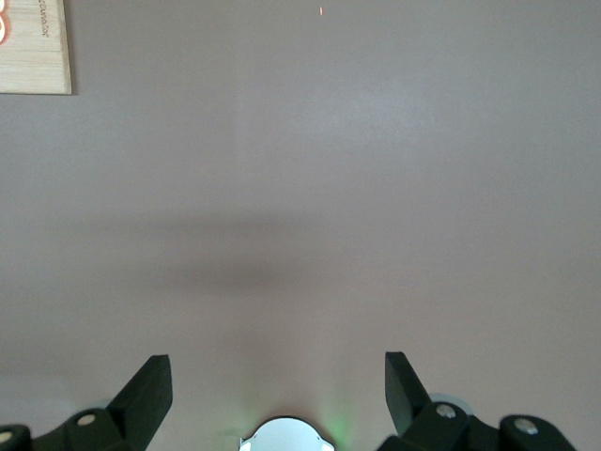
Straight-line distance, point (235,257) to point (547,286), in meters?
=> About 0.57 m, straight-line.
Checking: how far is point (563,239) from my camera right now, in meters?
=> Maybe 0.64 m.
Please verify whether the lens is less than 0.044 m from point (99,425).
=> no
